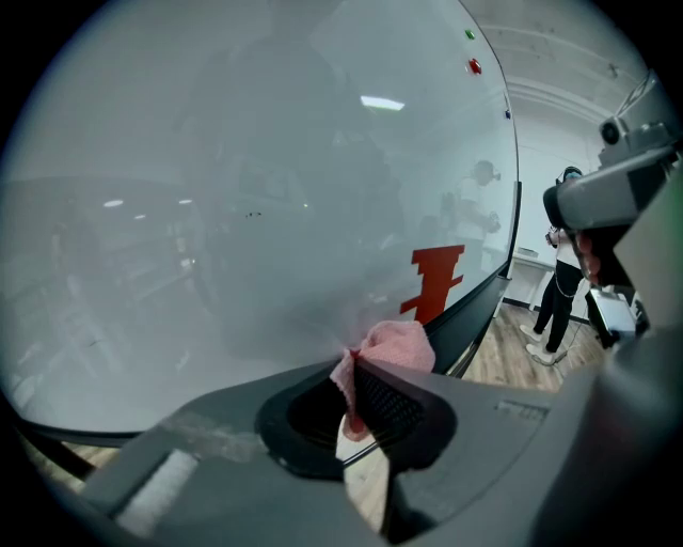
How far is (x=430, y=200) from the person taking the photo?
12.9 cm

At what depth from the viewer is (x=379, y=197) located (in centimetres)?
9.3

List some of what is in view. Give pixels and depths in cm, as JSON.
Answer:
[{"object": "pink cloth", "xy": [386, 353], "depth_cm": 11.3}]

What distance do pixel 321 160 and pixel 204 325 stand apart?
0.101m

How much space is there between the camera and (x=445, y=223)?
0.458 feet

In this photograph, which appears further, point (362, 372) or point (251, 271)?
point (362, 372)

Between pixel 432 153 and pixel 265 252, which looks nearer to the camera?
pixel 265 252

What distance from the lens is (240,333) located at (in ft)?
0.234

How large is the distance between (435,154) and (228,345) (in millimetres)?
206

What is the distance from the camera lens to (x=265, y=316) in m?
0.094

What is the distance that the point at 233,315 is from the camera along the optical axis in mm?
68

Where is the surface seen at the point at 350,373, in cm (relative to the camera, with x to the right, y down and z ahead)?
(0.4, 6.6, 10.0)

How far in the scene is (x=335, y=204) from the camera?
0.266 ft

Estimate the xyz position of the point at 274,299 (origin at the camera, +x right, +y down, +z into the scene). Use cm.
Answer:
(-4.4, 1.4, 9.5)

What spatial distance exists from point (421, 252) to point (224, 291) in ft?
0.453

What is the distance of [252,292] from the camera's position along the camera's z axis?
2.77 inches

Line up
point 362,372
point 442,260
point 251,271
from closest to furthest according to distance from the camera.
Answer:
1. point 251,271
2. point 362,372
3. point 442,260

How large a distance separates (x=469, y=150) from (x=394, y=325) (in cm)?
22.5
